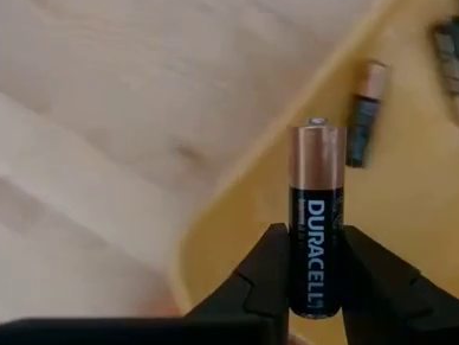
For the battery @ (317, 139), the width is 0.013 m.
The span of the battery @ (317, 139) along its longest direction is 0.048 m.
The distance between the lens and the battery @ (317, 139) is 0.088 m.
